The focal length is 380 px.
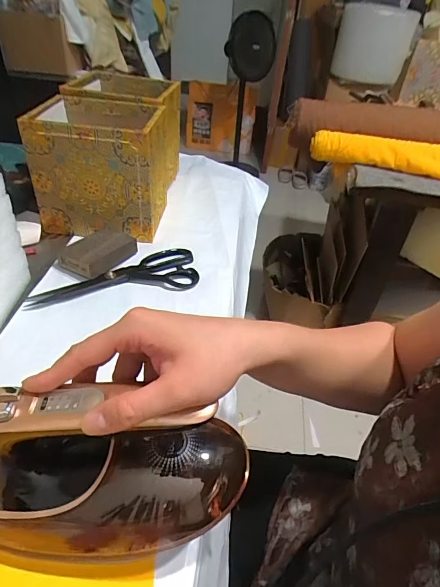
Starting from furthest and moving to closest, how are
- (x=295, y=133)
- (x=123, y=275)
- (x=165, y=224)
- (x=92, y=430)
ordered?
(x=295, y=133)
(x=165, y=224)
(x=123, y=275)
(x=92, y=430)

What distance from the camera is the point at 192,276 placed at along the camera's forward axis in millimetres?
576

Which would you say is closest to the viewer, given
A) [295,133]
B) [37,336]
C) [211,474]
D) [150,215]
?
[211,474]

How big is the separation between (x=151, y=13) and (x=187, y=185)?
1.051 meters

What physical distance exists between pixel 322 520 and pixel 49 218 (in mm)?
576

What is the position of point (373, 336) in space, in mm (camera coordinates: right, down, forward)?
(152, 42, 381)

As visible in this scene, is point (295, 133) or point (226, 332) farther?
point (295, 133)

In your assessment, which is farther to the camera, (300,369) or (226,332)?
(300,369)

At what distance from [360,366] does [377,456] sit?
9.6 centimetres

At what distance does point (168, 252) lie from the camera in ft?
1.997

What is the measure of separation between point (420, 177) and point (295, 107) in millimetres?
358

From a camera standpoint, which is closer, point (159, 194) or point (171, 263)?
point (171, 263)

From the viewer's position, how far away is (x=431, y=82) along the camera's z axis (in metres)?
1.096

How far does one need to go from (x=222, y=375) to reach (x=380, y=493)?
12.2 centimetres

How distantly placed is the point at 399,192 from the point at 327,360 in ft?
2.360

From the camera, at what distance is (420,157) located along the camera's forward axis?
36.08 inches

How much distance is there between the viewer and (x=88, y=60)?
1.254 metres

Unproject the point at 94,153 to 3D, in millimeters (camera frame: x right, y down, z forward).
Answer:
(-182, -203, 555)

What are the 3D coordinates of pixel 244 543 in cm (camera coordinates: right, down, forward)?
(2.8, 28.9, 44.5)

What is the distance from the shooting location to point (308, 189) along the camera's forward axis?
269.1 cm

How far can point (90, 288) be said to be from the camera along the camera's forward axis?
1.756 ft

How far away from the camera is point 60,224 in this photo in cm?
63.4

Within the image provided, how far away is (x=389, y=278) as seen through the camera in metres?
1.207
